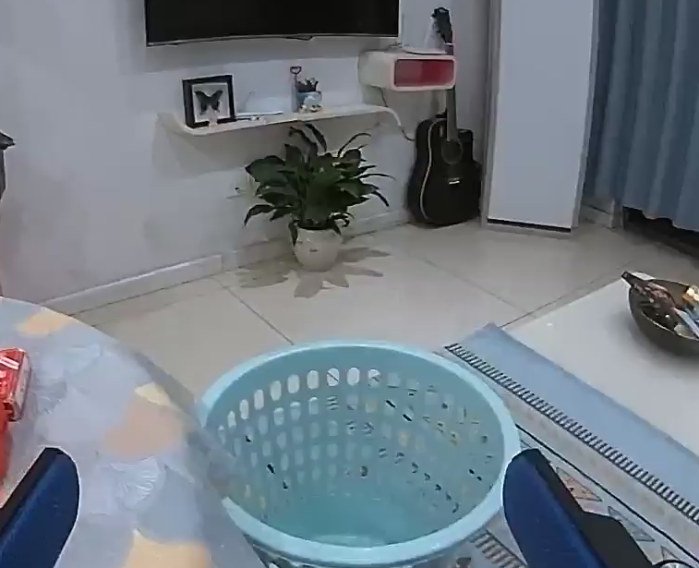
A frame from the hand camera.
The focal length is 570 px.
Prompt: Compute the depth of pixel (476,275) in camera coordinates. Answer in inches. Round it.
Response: 89 in

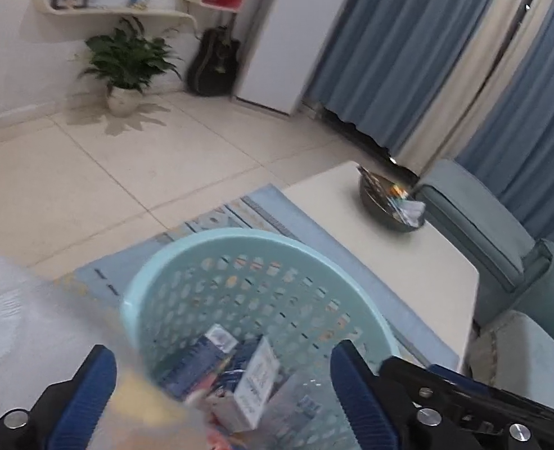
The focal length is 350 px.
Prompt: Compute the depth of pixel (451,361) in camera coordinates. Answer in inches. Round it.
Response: 29 in

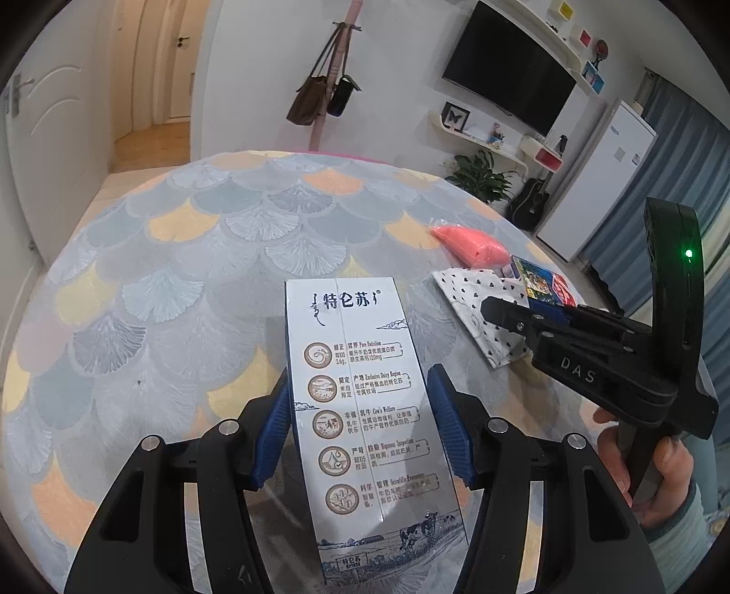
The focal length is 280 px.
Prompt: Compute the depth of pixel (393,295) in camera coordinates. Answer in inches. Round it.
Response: 5 in

